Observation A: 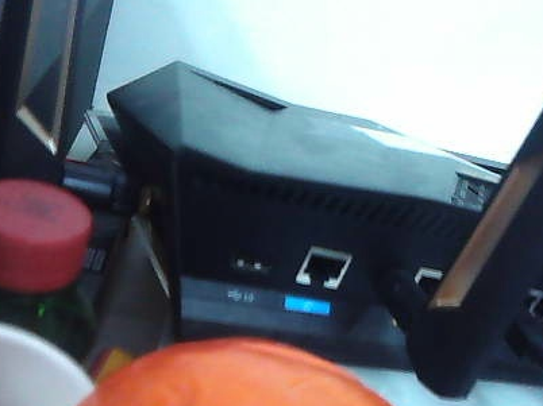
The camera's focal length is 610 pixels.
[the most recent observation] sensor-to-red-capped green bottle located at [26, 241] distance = 14.8 cm
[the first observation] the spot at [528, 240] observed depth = 15.4 cm
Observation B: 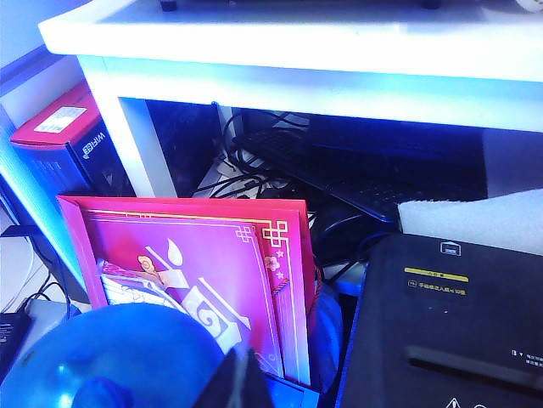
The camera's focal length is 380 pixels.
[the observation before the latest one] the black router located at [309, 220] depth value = 18.3 cm
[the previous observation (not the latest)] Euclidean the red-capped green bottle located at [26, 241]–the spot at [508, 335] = 15.1 cm
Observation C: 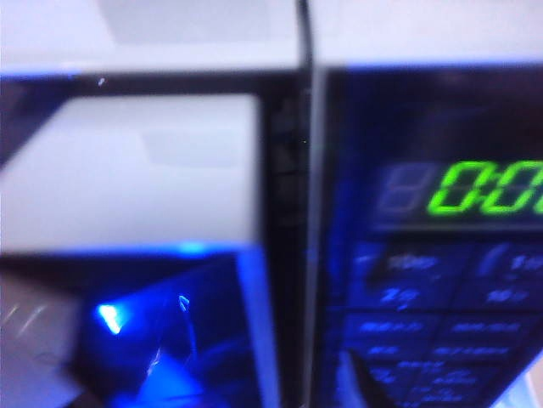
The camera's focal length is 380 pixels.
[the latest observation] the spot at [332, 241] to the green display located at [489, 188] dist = 3.4 cm
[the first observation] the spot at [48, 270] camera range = 15.3 cm
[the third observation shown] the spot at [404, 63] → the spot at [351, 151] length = 1.8 cm
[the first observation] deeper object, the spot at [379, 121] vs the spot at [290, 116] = the spot at [379, 121]
